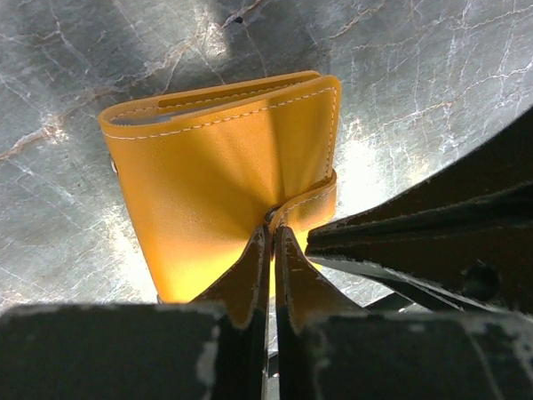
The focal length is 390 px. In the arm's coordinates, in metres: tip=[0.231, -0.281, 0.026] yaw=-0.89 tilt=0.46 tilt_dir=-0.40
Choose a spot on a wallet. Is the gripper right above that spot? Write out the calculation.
Wallet: at (221, 150)
Going straight down, the gripper lands at: (253, 203)
Gap right in the picture ≈ -0.017 m
Gap up in the picture ≈ 0.042 m
Picture right, in the arm's axes = (cos(yaw), sin(yaw)) = (cos(-0.89), sin(-0.89)) = (0.629, -0.777)
Picture up, in the arm's axes = (-sin(yaw), cos(yaw)) = (0.777, 0.629)
Move = gap right × picture right + gap up × picture up = -0.017 × (0.629, -0.777) + 0.042 × (0.777, 0.629) = (0.022, 0.040) m
Goal = tip + move = (0.231, -0.281) + (0.022, 0.040) = (0.253, -0.241) m
Distance to move = √(0.022² + 0.040²) = 0.046 m
Lined up (within 0.02 m)? 0.046 ≥ 0.02, so no
